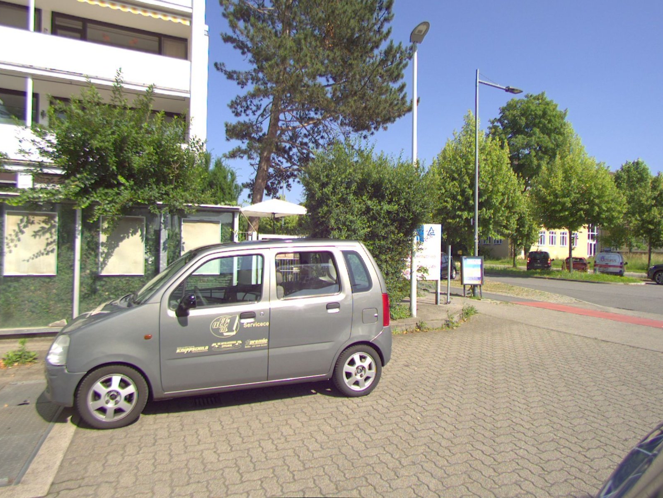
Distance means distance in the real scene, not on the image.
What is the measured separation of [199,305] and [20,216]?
2.92m

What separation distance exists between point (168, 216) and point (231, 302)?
2036 mm

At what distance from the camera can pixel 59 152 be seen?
5.57 meters

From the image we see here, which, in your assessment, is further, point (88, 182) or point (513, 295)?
point (513, 295)

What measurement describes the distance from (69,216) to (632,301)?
16.9 meters

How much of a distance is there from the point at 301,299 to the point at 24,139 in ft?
14.7

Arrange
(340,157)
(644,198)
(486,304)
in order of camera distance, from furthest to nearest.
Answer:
(644,198)
(486,304)
(340,157)

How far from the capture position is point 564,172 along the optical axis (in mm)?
24096

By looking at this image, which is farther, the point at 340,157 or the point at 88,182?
the point at 340,157

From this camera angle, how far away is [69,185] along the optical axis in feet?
17.4

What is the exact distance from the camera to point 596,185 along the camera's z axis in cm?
2307

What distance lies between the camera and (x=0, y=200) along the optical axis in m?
5.17

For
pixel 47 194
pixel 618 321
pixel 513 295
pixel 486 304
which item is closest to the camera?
pixel 47 194

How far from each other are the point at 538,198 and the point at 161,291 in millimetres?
25336

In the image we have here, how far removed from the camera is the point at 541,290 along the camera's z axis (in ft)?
56.1

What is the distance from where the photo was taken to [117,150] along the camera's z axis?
578 cm

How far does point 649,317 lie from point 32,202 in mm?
13564

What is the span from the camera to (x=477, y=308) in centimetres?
1073

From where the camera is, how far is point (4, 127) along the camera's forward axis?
11155 millimetres

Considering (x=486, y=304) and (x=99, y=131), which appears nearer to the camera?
(x=99, y=131)

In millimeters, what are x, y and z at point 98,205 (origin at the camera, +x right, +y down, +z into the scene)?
(-3259, -582, 5617)

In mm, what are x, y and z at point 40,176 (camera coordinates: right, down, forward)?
(-4161, -987, 5712)

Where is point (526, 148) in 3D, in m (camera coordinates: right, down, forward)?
(23.58, -11.73, 50.68)
